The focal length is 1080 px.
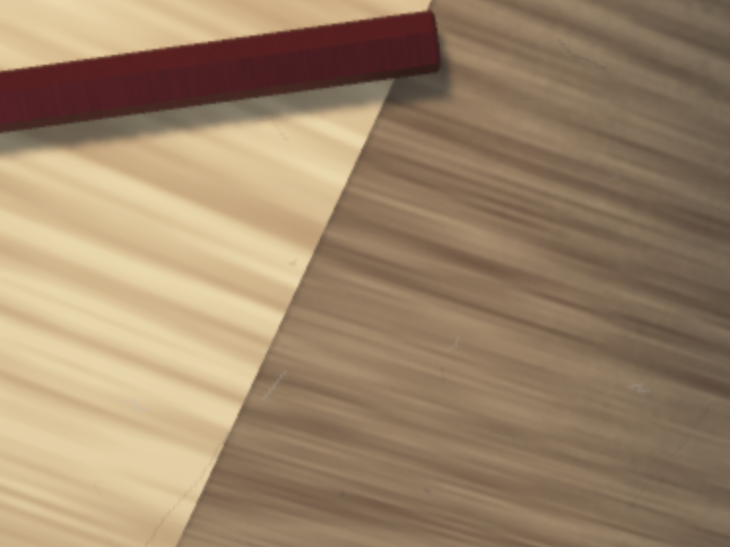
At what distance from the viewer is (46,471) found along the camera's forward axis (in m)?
0.179

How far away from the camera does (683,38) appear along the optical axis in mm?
151

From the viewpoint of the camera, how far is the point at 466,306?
168 mm

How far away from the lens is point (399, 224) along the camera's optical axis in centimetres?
16.2

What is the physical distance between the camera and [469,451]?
0.179 m

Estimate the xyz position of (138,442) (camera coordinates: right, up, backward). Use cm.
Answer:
(-3.7, -2.8, -17.7)

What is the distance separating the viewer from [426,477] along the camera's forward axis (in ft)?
0.594

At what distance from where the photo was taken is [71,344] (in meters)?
0.169

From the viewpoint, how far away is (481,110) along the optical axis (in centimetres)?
15.5

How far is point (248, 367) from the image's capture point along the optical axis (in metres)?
0.171
